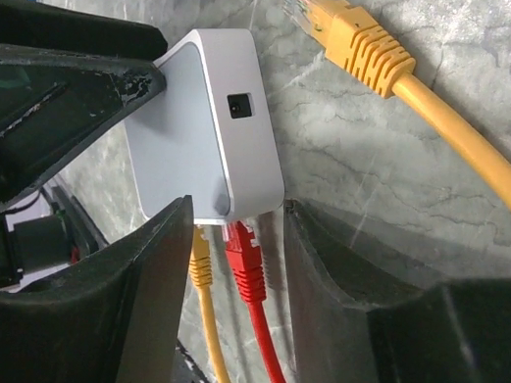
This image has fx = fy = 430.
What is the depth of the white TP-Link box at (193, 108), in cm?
15.7
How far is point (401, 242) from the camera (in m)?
0.12
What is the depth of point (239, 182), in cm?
14.5
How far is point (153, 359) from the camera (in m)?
0.09
